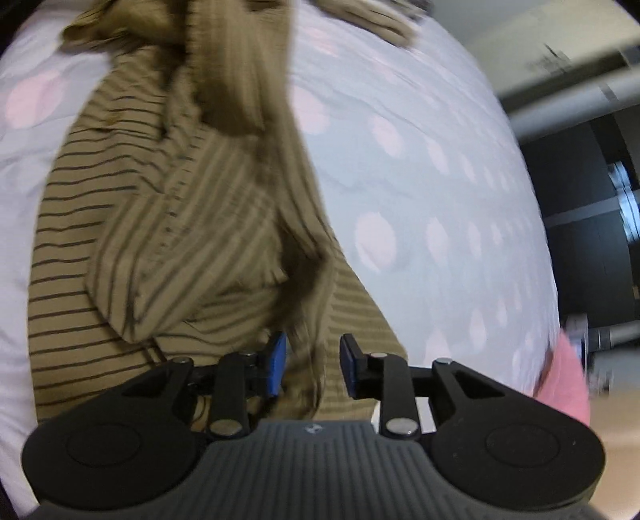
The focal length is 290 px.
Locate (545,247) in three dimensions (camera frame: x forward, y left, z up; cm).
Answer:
(95.1, -93.2, 8.1)

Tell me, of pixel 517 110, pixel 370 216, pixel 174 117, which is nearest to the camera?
pixel 174 117

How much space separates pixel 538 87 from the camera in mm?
1239

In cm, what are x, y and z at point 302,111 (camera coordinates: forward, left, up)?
(32.8, 1.2, 18.7)

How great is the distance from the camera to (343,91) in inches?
14.97

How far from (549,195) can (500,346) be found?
1.577 m

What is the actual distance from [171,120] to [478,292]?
1.724 ft

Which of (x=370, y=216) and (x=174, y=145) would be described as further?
(x=370, y=216)

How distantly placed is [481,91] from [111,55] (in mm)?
1200

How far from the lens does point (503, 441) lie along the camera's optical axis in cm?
4.6

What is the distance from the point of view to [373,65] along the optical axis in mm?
447

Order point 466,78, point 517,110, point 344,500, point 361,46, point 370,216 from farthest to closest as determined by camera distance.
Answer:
point 517,110 > point 466,78 > point 361,46 > point 370,216 > point 344,500

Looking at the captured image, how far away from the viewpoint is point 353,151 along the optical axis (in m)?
0.363

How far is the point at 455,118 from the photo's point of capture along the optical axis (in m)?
0.607

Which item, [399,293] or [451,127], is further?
[451,127]

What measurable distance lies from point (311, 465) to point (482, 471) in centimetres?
3.2

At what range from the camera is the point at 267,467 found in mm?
45

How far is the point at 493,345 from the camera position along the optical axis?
1.653 feet

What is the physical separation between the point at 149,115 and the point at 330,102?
0.818ft

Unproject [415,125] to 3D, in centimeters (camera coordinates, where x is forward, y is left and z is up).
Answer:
(47.4, -18.3, 25.1)

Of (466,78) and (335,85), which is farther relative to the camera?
(466,78)

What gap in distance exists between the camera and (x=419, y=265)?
0.397 meters

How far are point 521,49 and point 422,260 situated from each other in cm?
202.9
